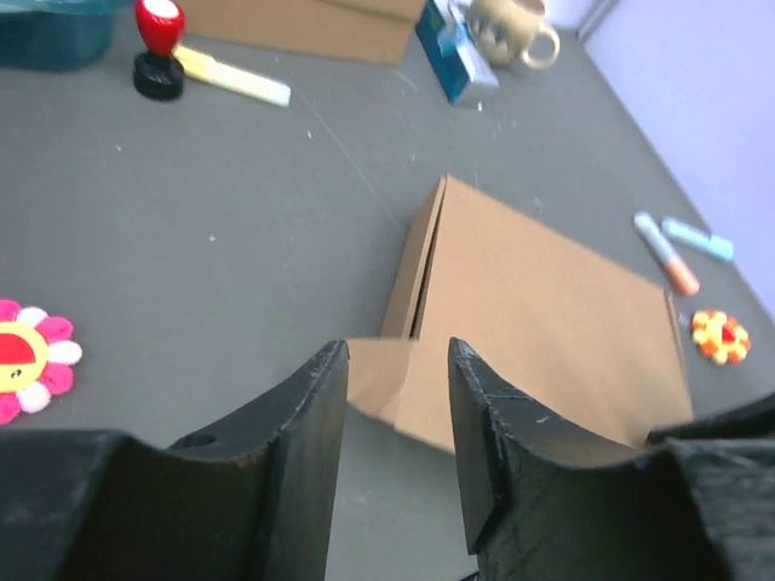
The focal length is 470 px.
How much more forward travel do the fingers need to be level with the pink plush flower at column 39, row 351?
6.3 cm in the pointing direction.

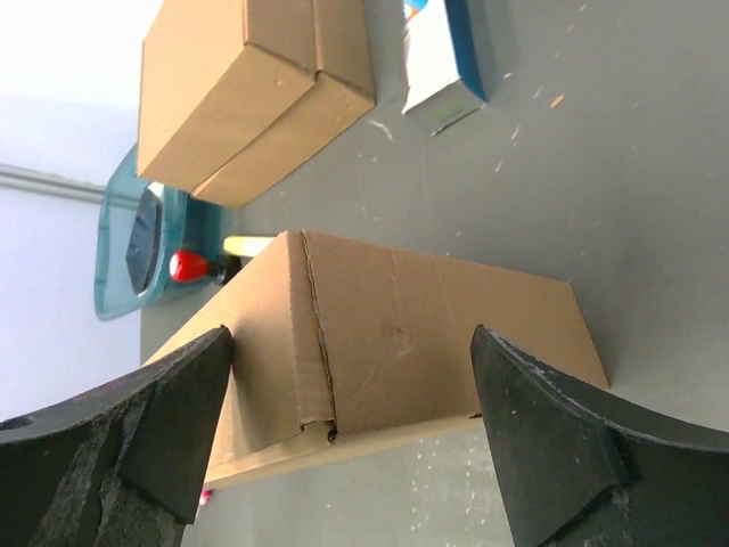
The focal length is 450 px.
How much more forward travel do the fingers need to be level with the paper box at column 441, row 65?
20.8 cm in the pointing direction.

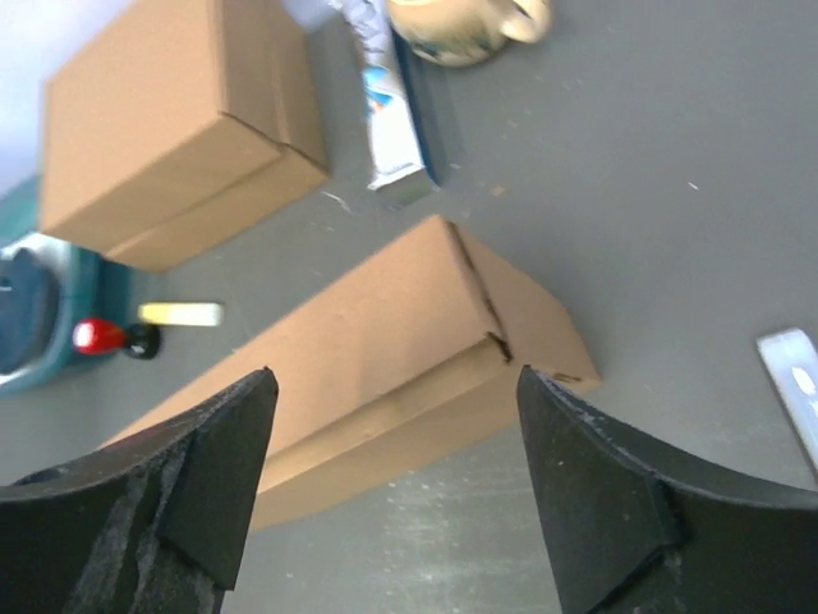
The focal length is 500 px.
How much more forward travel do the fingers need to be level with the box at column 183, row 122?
28.6 cm in the pointing direction.

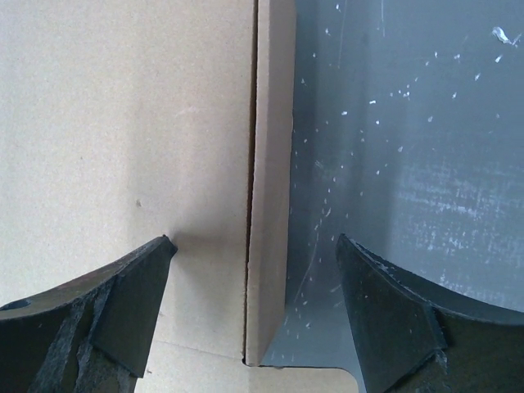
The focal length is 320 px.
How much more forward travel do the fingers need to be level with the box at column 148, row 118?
4.4 cm in the pointing direction.

